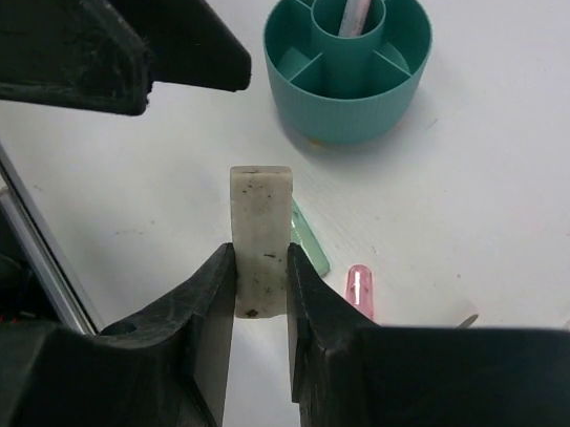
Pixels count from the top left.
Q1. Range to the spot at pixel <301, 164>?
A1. It's about 422 mm away.

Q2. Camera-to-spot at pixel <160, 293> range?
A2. Somewhere near 385 mm.

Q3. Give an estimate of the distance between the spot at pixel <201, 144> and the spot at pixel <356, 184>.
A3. About 170 mm apart.

